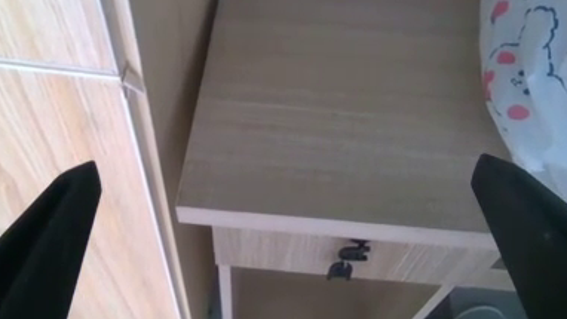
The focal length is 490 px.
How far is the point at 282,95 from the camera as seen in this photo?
19.39 inches

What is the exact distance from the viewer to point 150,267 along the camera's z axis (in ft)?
1.944

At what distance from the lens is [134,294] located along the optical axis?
67.5 cm

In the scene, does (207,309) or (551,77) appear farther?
(207,309)

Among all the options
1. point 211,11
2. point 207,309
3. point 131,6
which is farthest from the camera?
point 207,309

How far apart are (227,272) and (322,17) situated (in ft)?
1.048

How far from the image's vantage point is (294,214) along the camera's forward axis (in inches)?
16.07

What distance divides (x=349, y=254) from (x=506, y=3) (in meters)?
0.274

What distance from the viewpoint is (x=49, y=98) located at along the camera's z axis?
1.200ft

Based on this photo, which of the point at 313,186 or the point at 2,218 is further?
the point at 2,218

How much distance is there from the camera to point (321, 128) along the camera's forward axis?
472mm

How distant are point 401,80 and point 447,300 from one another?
0.738m

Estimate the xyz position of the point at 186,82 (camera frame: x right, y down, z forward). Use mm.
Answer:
(-102, -79, 506)

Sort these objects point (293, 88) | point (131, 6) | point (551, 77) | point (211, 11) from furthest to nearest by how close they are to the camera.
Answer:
1. point (211, 11)
2. point (293, 88)
3. point (551, 77)
4. point (131, 6)

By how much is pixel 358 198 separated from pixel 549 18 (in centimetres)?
20.4

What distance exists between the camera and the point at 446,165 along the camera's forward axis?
1.506ft

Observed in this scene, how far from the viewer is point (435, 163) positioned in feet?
1.506

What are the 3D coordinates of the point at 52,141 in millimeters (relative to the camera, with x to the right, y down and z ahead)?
(-201, -16, 407)

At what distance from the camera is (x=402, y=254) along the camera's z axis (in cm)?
48.4

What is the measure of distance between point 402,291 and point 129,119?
1.715ft

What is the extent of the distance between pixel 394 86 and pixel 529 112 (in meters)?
0.143

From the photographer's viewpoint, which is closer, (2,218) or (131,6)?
(131,6)

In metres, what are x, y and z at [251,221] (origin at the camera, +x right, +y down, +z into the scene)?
(-0.028, 0.053, 0.410)
